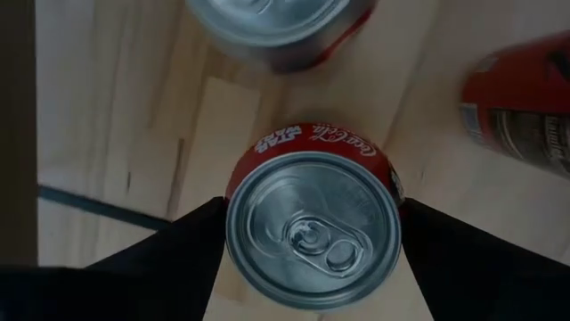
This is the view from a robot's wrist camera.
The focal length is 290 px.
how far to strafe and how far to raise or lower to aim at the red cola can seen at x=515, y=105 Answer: right by 8.9 centimetres / up by 3.6 centimetres
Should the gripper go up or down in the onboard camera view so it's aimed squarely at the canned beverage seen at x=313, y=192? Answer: up
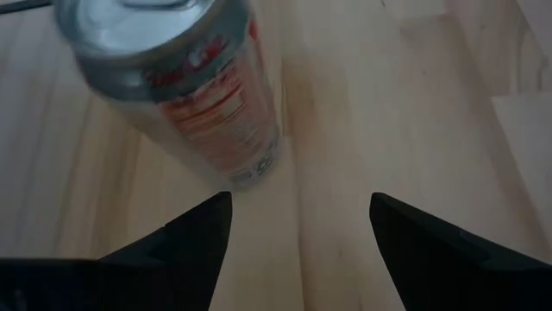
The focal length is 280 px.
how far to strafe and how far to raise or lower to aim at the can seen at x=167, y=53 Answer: left by 4.1 centimetres / up by 5.6 centimetres
